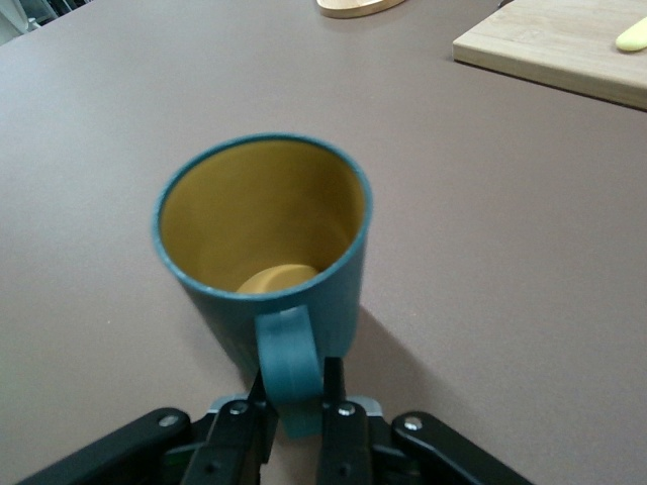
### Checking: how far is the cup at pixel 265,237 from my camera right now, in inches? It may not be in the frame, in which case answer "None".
8.3

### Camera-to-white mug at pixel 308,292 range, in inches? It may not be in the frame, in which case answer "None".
None

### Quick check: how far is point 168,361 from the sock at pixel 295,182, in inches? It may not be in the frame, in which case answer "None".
None

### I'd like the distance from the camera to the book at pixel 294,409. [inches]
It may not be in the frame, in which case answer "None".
None

